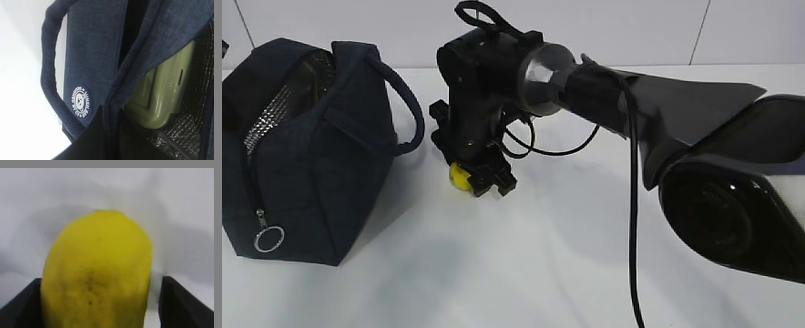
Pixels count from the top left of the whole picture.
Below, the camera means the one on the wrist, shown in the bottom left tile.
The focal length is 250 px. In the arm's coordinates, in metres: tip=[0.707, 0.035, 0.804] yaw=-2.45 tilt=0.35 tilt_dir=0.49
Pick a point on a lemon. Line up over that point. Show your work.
Lemon: pixel (97, 287)
Going straight down, the gripper lands at: (101, 294)
Gap right in the picture ≈ 0.009 m
Gap up in the picture ≈ 0.021 m
Picture right, in the arm's axes = (cos(yaw), sin(yaw)) = (cos(-2.45), sin(-2.45)) = (-0.770, -0.638)
Picture up, in the arm's axes = (-sin(yaw), cos(yaw)) = (0.638, -0.770)
Move = gap right × picture right + gap up × picture up = 0.009 × (-0.770, -0.638) + 0.021 × (0.638, -0.770) = (0.006, -0.022) m
New position = tip + move = (0.707, 0.035) + (0.006, -0.022) = (0.713, 0.013) m
Distance to move = √(0.006² + (-0.022)²) = 0.023 m
Lined up before moving (within 0.02 m)? 0.023 ≥ 0.02, so no
